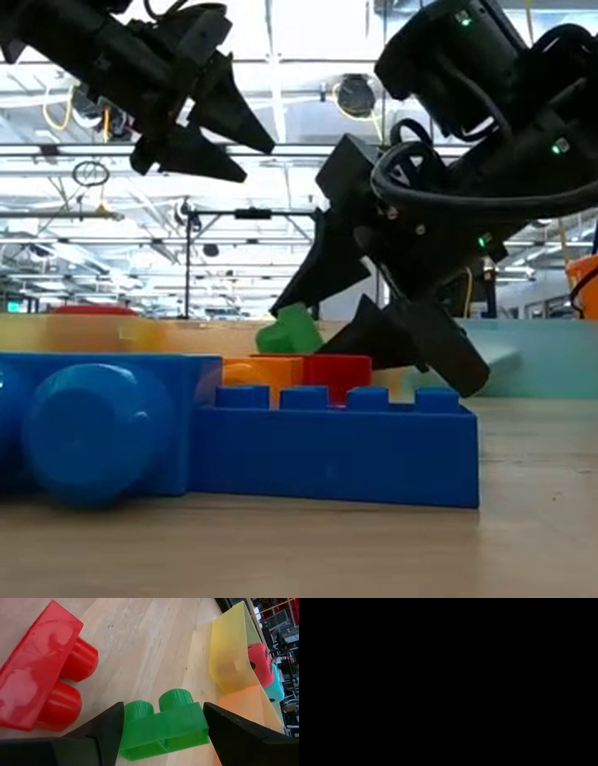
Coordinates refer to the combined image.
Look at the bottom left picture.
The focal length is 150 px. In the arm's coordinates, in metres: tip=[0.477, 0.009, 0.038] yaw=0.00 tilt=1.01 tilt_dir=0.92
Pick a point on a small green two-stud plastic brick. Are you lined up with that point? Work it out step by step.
Small green two-stud plastic brick: at (163, 724)
Going straight down, the gripper lands at: (165, 708)
Offset right in the picture: about -0.011 m
Offset up in the picture: about -0.013 m
Picture right, in the arm's axes = (cos(yaw), sin(yaw)) = (cos(0.00), sin(0.00)) = (1.000, 0.000)
Picture up, in the arm's axes = (-sin(yaw), cos(yaw)) = (0.000, 1.000)
Move = offset right * picture right + offset up * picture up = -0.011 * (1.000, 0.000) + (-0.013) * (0.000, 1.000) = (-0.011, -0.013) m
New position = tip + move = (0.477, 0.009) + (-0.011, -0.013) = (0.466, -0.004) m
Length of the move = sqrt((-0.011)^2 + (-0.013)^2) = 0.017 m
Lined up (within 0.02 m)? 0.017 < 0.02, so yes
